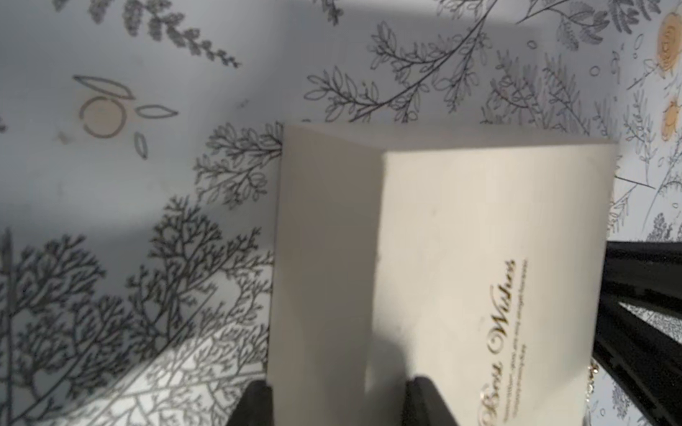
Relative to the camera, the surface at column 493, row 94 sits at a depth of 15.7 cm.
From the camera's viewpoint, the closer of the surface at column 512, row 156 and the surface at column 614, row 349 is the surface at column 512, row 156.
Measured from the camera, the surface at column 293, row 337 is 11.4 cm away.
From the viewpoint of this photo, the surface at column 169, row 172 is 9.7 cm away.
From the lens, the surface at column 548, row 93 is about 17.7 cm away.
From the viewpoint of this photo, the surface at column 220, row 304 is 11.3 cm away.
